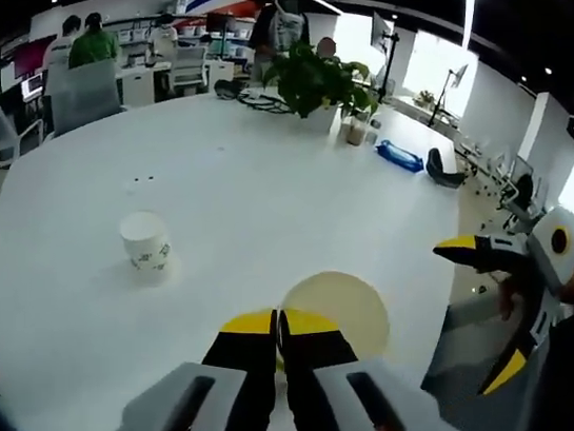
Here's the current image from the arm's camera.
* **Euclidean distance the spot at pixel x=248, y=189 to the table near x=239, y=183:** 2.3 centimeters
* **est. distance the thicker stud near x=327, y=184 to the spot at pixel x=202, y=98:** not in view
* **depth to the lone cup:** 20.6 centimeters
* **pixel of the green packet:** not in view
